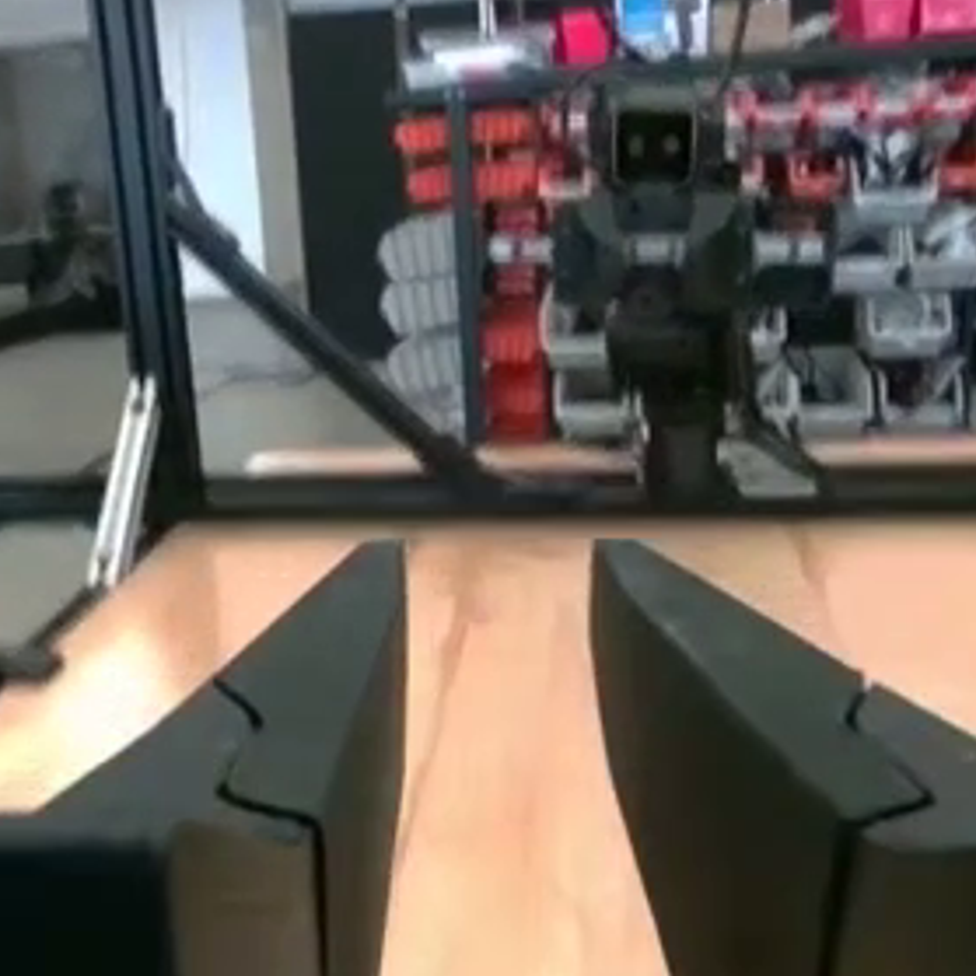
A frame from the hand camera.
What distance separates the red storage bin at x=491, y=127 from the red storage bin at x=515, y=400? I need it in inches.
26.9

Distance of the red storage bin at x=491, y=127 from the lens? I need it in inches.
108.1

